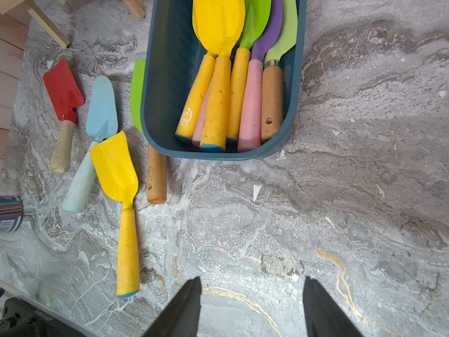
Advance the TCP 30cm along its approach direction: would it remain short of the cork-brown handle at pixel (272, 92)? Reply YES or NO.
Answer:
NO
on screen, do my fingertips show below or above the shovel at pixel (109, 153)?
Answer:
The fingertips appear below the shovel at pixel (109, 153) in the image.
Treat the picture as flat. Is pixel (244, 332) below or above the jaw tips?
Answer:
Pixel (244, 332) appears below the jaw tips in the picture.
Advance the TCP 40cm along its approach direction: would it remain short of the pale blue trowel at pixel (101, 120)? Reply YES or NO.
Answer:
NO
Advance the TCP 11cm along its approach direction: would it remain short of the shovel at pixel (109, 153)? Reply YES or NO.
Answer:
YES
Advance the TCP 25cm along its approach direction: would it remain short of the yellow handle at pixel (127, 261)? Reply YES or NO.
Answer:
NO
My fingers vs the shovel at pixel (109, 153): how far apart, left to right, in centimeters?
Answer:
Lining my fingers up with the shovel at pixel (109, 153) takes a sideways move of 20.7cm to the left.
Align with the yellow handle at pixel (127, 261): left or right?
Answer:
Aligning the TCP with the yellow handle at pixel (127, 261) requires a shift to the left.
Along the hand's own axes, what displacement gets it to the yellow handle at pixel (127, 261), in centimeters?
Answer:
Measured from the fingertips in the end effector's frame, the yellow handle at pixel (127, 261) lies 16.1cm to the left, 11.5cm down and 11.8cm forward.
